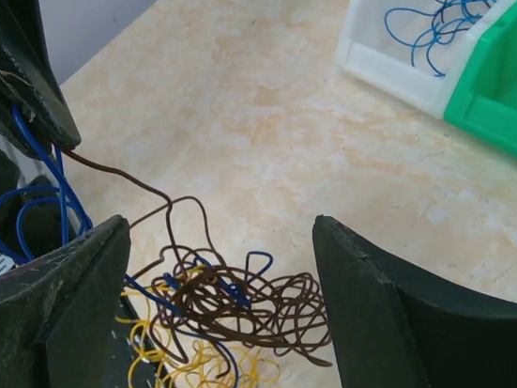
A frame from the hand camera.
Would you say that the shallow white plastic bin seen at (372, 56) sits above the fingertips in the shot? Yes
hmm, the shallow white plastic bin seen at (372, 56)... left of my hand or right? Right
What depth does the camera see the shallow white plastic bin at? Roughly 36.3 centimeters
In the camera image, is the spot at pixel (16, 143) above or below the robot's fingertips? Above
